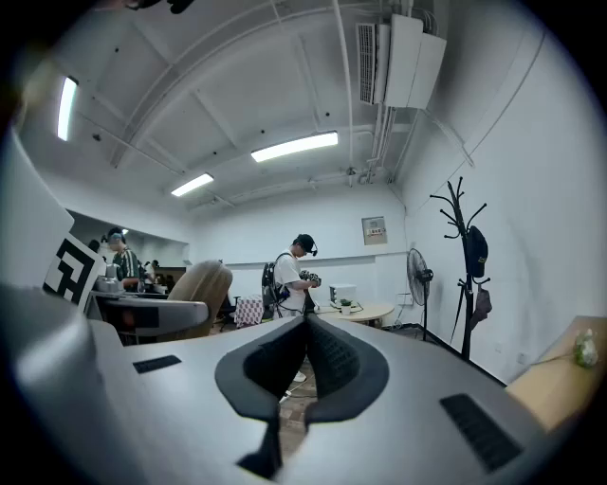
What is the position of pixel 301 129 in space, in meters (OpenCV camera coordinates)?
(-0.065, -2.003, 2.157)

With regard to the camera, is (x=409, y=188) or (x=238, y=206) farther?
(x=238, y=206)

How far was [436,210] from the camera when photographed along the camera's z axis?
170.2 cm

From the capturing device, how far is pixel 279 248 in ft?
11.303

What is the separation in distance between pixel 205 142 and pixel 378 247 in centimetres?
421.6

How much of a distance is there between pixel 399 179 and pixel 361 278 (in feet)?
7.788

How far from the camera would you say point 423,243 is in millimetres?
2203

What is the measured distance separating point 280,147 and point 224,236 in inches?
121.99

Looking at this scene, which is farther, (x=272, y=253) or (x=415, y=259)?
(x=272, y=253)

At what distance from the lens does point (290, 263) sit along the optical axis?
1.509 meters

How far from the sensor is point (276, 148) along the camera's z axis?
188.9 centimetres

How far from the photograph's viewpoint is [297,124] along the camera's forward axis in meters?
2.071

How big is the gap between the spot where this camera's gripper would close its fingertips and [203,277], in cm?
12.5

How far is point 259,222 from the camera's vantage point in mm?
3697

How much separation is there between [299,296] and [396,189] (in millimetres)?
3244

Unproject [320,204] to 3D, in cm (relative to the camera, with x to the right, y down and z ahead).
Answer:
(36.4, -93.2, 337.2)

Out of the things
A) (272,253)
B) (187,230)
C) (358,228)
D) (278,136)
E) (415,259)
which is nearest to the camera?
(415,259)

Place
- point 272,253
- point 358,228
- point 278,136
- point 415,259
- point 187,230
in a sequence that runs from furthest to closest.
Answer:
1. point 187,230
2. point 272,253
3. point 358,228
4. point 278,136
5. point 415,259

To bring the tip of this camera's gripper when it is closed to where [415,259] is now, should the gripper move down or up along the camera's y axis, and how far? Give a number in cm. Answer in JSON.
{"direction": "down", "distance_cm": 17.4}

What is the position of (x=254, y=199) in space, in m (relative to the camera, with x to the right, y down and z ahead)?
(-1.408, -1.231, 3.852)

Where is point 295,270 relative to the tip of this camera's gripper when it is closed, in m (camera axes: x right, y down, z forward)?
(-0.092, 0.236, 1.399)

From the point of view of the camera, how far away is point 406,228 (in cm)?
278.3

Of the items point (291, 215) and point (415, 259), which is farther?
point (291, 215)

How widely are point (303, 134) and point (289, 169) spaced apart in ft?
3.073

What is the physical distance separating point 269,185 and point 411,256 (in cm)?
326.8

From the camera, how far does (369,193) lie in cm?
313.2

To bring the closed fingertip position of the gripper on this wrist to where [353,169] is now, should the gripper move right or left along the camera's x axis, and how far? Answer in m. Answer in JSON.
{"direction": "right", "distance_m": 0.909}
